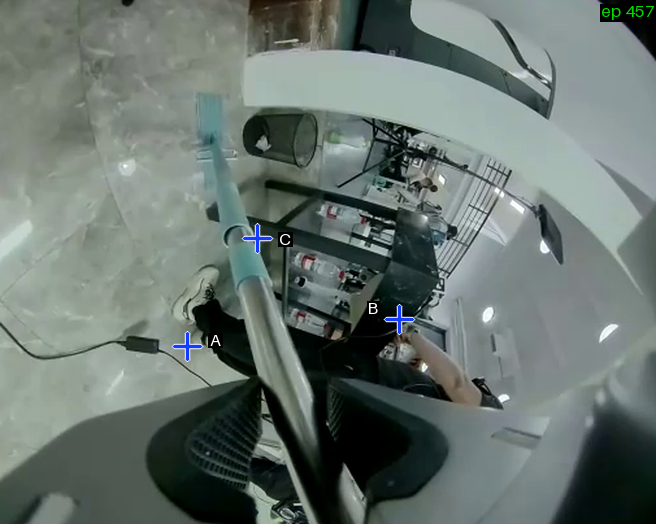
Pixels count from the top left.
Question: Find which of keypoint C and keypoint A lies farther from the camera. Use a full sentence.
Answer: Between keypoint C and keypoint A, the object deeper in the scene is keypoint C.

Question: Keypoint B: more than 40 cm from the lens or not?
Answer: Yes

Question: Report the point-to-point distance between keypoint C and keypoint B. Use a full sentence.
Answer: A string stretched from keypoint C to keypoint B would measure 91.4 cm.

